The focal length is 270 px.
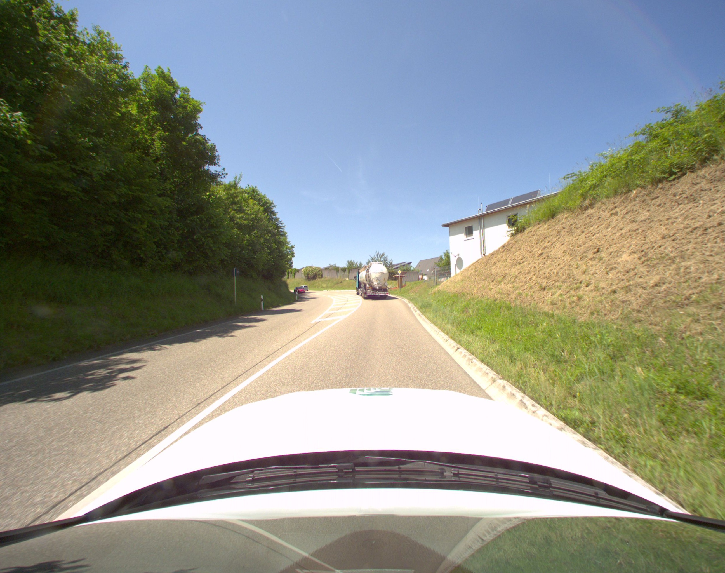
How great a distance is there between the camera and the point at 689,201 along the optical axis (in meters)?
5.47

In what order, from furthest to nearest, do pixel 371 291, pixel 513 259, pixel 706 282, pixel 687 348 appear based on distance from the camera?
pixel 371 291 > pixel 513 259 > pixel 706 282 > pixel 687 348

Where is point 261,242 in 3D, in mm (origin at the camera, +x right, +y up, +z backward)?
(-10419, 4128, -26742)

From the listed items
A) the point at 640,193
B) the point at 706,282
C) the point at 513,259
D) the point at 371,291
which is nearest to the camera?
the point at 706,282

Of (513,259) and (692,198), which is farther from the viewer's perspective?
(513,259)

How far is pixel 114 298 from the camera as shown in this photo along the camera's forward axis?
961 cm

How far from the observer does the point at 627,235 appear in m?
6.14

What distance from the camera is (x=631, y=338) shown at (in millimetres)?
3770

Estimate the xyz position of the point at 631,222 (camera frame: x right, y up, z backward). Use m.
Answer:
(6.19, 1.45, -6.36)

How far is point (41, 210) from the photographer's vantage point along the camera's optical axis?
8.89 m

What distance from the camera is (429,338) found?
8090 millimetres

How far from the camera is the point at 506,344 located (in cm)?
571

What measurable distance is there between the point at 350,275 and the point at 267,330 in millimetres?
67624

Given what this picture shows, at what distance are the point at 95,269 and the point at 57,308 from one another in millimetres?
3348

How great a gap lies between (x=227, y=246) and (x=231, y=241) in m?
0.59

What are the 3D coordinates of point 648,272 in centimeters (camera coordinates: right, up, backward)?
(500, 21, -483)

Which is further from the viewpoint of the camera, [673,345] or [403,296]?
[403,296]

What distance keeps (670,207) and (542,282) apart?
9.26ft

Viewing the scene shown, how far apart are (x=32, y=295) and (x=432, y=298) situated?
53.6 feet

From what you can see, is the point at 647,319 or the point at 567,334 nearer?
the point at 647,319

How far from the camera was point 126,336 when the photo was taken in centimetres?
836

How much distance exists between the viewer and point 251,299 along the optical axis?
68.7 feet

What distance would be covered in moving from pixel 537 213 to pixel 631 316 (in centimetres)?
912
